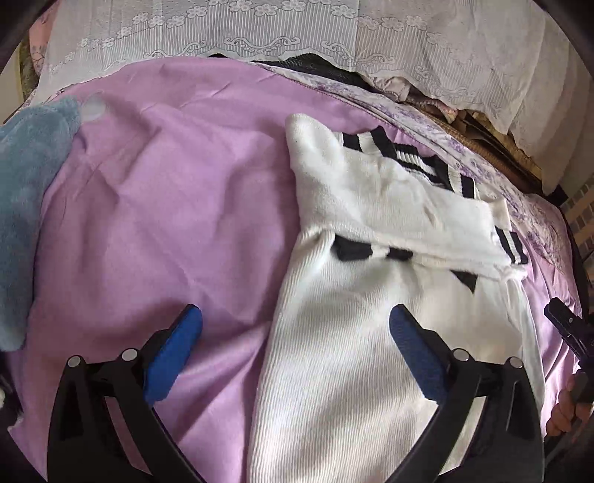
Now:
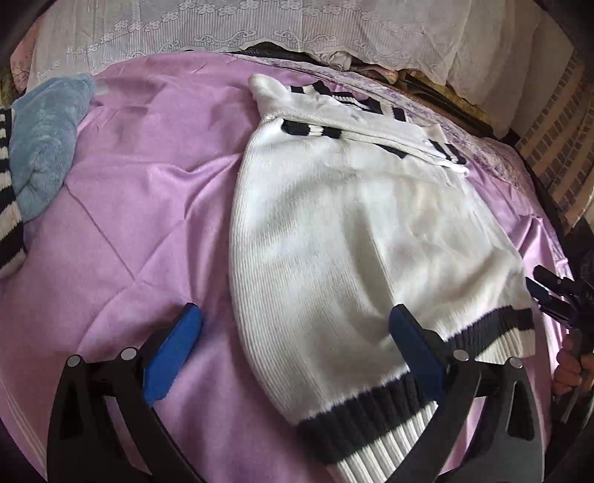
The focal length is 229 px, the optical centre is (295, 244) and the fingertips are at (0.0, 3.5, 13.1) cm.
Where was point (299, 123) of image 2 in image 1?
[359, 243]
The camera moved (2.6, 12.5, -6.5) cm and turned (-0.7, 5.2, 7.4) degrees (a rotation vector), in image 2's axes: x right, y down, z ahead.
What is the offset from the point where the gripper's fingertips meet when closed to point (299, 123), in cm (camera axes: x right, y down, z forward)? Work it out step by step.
Match in image 1: (359, 243)
Lens distortion: too large to triangulate
Depth by eye ≈ 22.6 cm
Right of the camera ≈ 0.5 cm
Down from the camera ≈ -13.2 cm
Offset = (right, down, depth) - fingertips = (0.5, -13.2, 22.6) - (0.0, 3.5, 13.1) = (0.5, -16.7, 9.5) cm
Would the fingertips close on that exact spot? no
